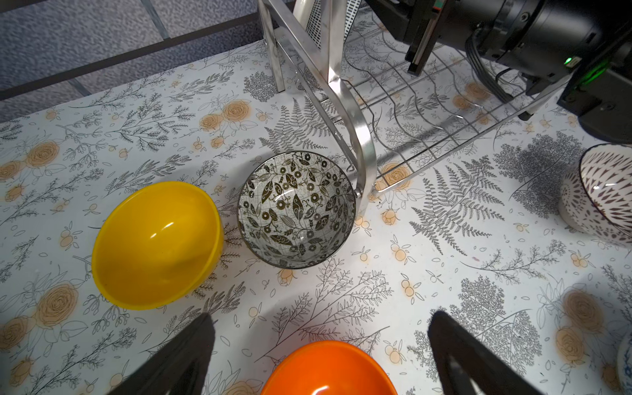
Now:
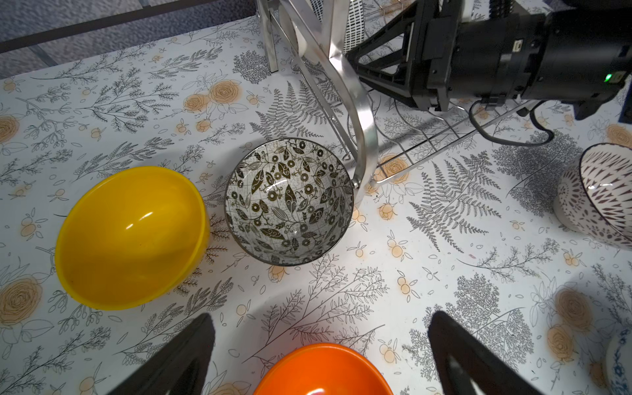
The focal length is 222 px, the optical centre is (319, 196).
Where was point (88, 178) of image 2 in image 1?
[117, 193]
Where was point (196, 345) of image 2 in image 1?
on the gripper
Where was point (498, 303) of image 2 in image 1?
[503, 305]
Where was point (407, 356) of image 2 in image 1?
[412, 357]
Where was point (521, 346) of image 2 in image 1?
[528, 348]
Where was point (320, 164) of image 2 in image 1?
[324, 174]
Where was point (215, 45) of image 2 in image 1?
[227, 69]
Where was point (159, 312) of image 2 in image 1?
[179, 314]
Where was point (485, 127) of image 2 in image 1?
[486, 133]
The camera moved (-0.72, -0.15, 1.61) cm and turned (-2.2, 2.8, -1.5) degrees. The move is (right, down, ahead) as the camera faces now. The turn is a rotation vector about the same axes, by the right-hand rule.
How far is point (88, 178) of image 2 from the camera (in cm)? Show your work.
Same point in image 1: (117, 193)
Lens distortion: small
With the camera's turn undone = (117, 193) rotated by (2.2, -2.8, 1.5) degrees = (96, 178)
Disparity in x = 96 − 88 = 8 px, too small to triangulate
Estimated depth ≈ 25.6 cm
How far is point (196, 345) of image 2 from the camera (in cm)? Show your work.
Same point in image 1: it moves with the camera, so can't triangulate
Estimated depth ≈ 8.6 cm
